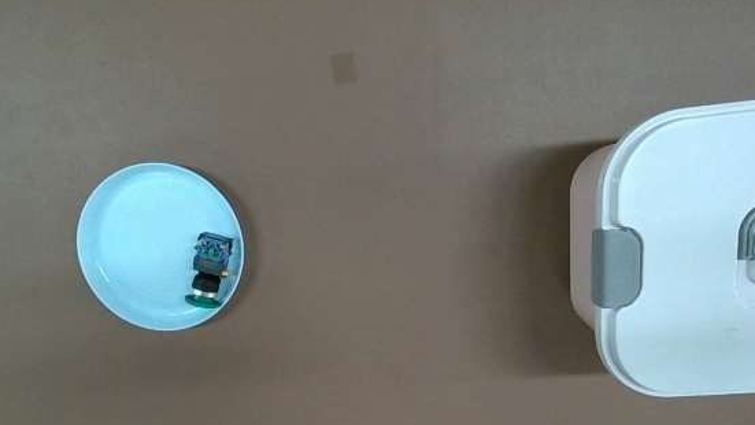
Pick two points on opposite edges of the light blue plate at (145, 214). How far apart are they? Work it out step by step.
True size ~ 18.3 cm
Edge pixels: (160, 163), (160, 329)
Size in pixels = 329 - 163 = 166 px
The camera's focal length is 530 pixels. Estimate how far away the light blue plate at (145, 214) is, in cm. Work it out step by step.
Distance from the camera = focal length * true size / size in pixels = 530 * 18.3 / 166 = 58.4 cm
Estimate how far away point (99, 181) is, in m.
0.583
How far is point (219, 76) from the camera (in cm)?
55.3
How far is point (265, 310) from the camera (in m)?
0.603
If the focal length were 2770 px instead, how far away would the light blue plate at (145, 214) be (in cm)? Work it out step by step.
Distance from the camera = focal length * true size / size in pixels = 2770 * 18.3 / 166 = 305.4 cm
